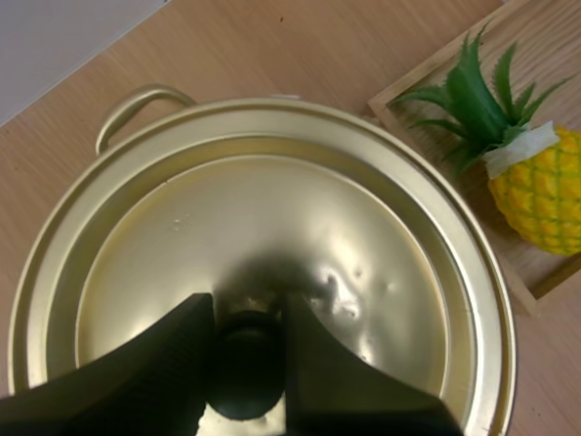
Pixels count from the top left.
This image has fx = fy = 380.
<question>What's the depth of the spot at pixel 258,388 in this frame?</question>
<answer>about 0.11 meters</answer>
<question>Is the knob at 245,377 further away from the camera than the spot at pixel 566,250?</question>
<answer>nope</answer>
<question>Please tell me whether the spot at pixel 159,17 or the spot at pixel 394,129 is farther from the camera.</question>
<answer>the spot at pixel 159,17</answer>
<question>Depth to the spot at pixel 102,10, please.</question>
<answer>about 0.27 meters</answer>
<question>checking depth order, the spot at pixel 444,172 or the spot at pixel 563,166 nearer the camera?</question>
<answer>the spot at pixel 563,166</answer>
